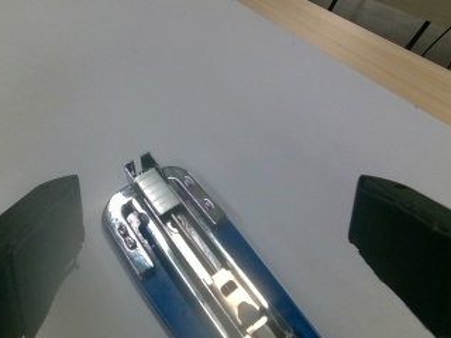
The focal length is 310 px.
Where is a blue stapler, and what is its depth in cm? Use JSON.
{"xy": [216, 296], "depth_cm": 12.2}
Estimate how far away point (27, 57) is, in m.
0.26
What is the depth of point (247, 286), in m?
0.12
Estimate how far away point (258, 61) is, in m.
0.26
